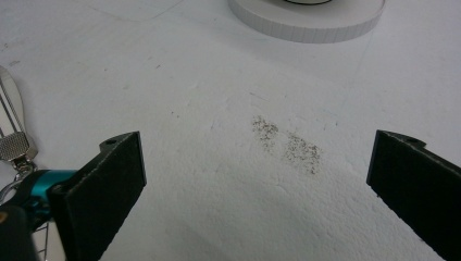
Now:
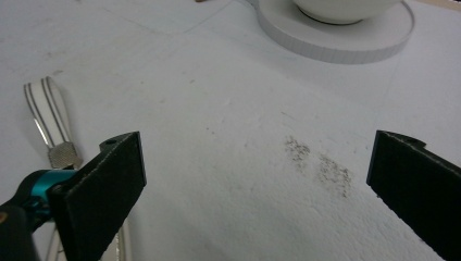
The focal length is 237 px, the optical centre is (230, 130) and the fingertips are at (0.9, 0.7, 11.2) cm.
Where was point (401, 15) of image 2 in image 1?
out of view
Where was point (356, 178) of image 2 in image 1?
[324, 155]
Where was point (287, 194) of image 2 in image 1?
[253, 173]
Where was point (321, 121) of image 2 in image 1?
[290, 100]
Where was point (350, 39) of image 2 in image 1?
[322, 18]
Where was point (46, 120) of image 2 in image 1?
out of view
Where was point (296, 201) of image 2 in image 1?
[262, 181]
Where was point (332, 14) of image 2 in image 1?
out of view
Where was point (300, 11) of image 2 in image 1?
out of view
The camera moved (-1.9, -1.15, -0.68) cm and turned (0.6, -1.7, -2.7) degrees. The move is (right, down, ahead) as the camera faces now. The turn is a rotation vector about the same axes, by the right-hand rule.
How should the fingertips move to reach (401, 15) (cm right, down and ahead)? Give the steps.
In image 1: out of view, so can't triangulate
Depth ≈ 25.3 cm
Right of the camera ≈ 18.5 cm
Down from the camera ≈ -12.3 cm
Offset = (right, down, depth) - fingertips = (18.5, -12.3, 25.3) - (0.9, 0.7, 11.2) = (17.6, -13.0, 14.1) cm
If I closed now, would that point be between the fingertips? no
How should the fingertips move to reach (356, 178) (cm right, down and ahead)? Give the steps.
In image 1: (324, 155)
Lens distortion: small
With the camera's turn undone = (324, 155) rotated by (-0.6, 1.7, 2.7) degrees = (331, 162)
Disparity in x = 331 - 356 = -25 px
Pixels from centre = 331 - 230 = 101 px
Depth = (focal length * move right - pixels from centre * move ahead) / disparity = (237 * (-1.9) - 101 * (-0.68)) / (-25) = (-450.3 - (-68.68)) / (-25) = -381.62 / (-25) = 15.3 cm
Right of the camera = (x - centre x) * depth / focal length = (356 - 230) * 15.3 / 237 = 8.1 cm
Down from the camera = (y - centre y) * depth / focal length = (178 - 130) * 15.3 / 237 = 3.1 cm
Offset = (right, down, depth) - fingertips = (8.1, 3.1, 15.3) - (0.9, 0.7, 11.2) = (7.2, 2.4, 4.1) cm
If I closed now, would that point be between the fingertips? no
